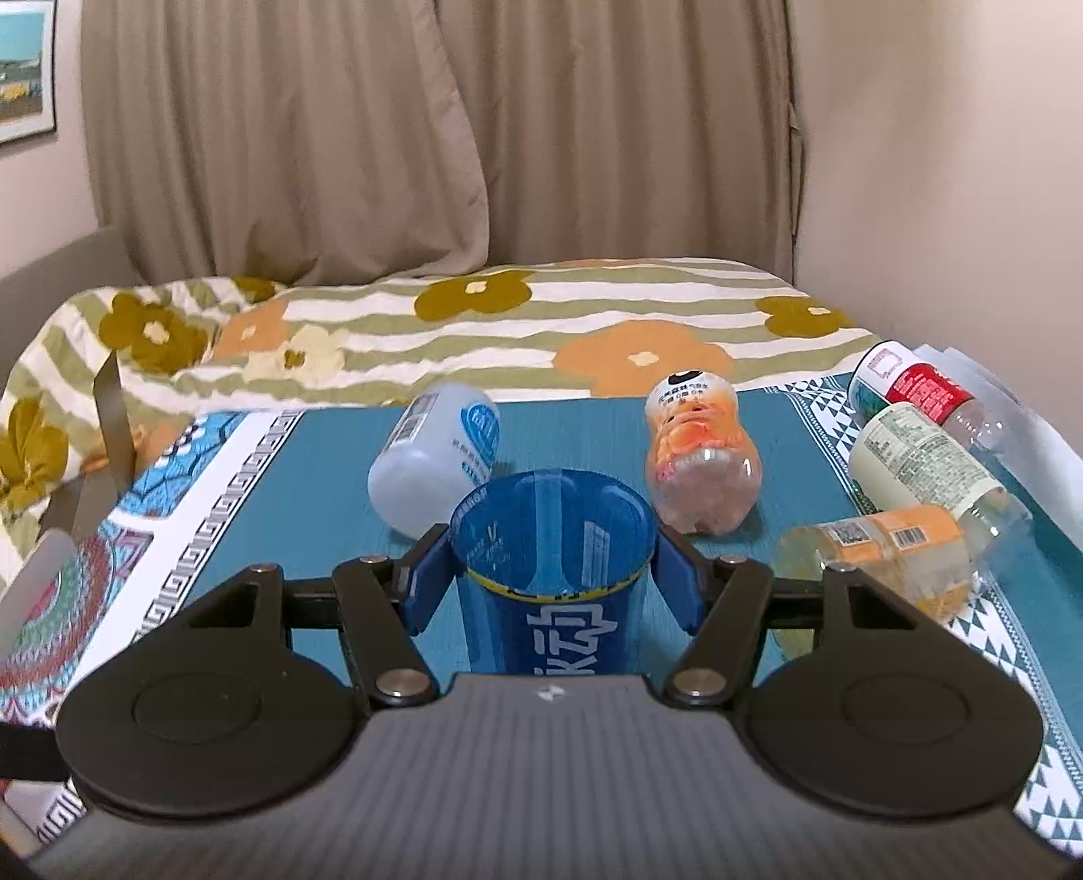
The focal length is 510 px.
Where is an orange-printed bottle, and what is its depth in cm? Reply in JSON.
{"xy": [701, 468], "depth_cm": 22.2}
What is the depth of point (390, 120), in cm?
108.7
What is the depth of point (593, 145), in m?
1.217
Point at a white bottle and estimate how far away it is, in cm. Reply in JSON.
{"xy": [438, 453], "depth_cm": 23.3}
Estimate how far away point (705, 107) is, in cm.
115.4
